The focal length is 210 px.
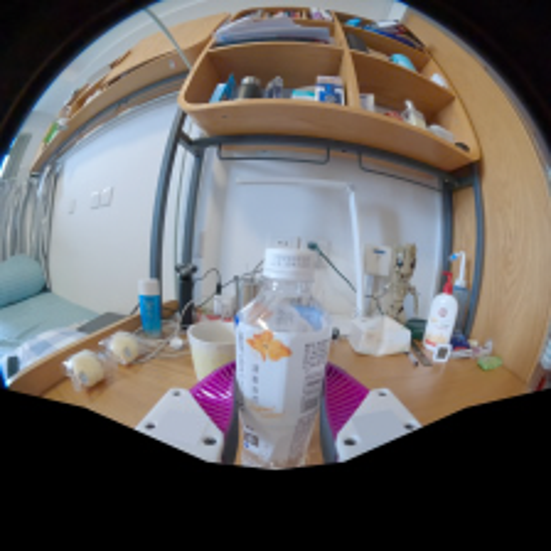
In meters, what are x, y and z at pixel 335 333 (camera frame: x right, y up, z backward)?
(0.132, -0.133, -0.459)

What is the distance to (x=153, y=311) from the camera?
37.8 cm

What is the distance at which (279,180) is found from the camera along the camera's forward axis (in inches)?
19.64

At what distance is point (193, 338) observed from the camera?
262 mm

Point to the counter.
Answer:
(75, 402)

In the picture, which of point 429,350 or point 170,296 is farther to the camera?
point 170,296

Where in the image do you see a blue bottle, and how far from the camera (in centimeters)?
(151, 306), 37.4 centimeters

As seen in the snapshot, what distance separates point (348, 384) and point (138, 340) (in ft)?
1.226

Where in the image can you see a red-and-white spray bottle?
(441, 321)

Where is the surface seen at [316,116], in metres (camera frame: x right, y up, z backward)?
(0.085, 0.343, -0.369)

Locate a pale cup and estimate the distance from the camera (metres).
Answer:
(212, 348), 0.254 metres

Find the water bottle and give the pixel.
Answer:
(281, 375)

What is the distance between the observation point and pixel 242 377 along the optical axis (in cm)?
10.7

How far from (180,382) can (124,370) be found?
0.108 m

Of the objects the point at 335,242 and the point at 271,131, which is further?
the point at 335,242

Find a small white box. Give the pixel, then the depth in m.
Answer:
[377,333], 0.413 m

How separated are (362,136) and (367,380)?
53.4 centimetres

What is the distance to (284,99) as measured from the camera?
0.324 meters

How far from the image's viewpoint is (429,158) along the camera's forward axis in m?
0.411

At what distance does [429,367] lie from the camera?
12.82 inches

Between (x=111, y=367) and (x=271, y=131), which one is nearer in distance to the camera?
(x=111, y=367)

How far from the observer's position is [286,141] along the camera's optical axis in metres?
0.469

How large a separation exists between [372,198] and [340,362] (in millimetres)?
488
